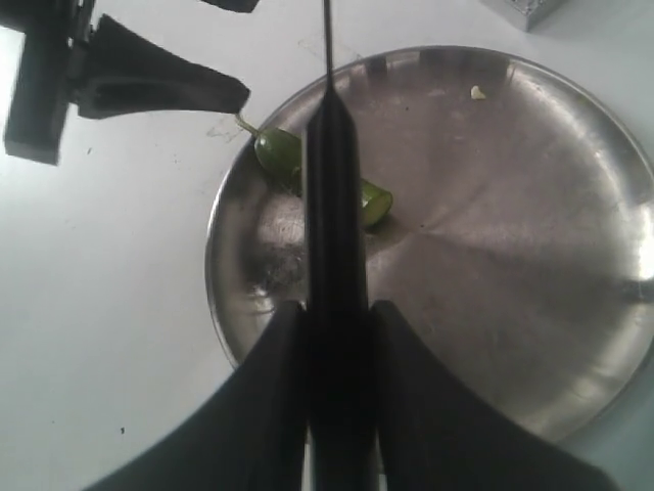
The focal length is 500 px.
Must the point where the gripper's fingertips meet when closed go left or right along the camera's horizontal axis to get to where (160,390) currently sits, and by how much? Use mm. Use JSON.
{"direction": "left", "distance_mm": 97}

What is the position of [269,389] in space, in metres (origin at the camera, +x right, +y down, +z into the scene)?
(-0.009, 0.027, 0.082)

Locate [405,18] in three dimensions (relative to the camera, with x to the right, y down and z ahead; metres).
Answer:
(0.057, -0.146, 0.361)

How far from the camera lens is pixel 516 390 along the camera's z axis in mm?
250

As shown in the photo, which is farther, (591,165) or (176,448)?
(591,165)

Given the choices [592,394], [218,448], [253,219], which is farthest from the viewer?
[253,219]

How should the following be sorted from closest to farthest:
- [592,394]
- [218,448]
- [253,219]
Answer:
[218,448] → [592,394] → [253,219]

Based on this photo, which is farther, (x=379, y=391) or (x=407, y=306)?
(x=407, y=306)

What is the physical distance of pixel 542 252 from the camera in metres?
0.28

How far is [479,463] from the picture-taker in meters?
0.06

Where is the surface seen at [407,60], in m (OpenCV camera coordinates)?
(0.050, -0.101, 0.313)

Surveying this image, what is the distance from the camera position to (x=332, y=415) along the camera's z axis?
0.10 metres

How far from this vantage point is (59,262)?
34.9cm

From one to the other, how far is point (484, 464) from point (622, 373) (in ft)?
0.75

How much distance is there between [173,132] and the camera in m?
0.37

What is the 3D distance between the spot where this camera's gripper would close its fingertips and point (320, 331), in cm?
1.4

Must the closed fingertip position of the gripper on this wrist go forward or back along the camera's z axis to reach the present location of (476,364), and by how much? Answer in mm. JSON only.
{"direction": "forward", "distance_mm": 138}

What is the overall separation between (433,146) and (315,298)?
0.22 meters

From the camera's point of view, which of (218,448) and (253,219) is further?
(253,219)

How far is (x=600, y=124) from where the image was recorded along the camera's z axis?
27.5 cm

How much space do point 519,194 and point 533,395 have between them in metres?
0.11

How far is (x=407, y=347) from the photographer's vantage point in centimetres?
9.4

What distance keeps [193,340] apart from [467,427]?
0.26 metres

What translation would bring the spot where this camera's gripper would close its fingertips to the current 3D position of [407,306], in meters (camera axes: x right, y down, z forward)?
(0.045, 0.014, 0.157)

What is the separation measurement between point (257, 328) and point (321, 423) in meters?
0.19

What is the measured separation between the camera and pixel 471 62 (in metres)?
0.30

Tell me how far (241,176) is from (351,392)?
0.752 feet
